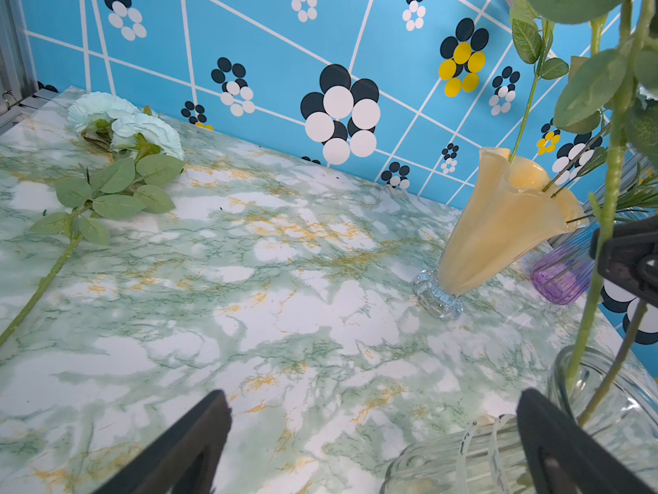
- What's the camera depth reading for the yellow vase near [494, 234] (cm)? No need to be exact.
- 34 centimetres.
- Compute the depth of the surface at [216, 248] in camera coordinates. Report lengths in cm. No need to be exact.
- 40 centimetres.
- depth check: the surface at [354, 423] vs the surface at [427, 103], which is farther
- The surface at [427, 103].
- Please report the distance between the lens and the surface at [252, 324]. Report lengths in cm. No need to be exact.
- 35 centimetres.
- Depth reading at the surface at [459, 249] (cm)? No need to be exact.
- 39 centimetres.
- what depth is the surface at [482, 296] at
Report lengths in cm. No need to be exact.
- 53 centimetres.
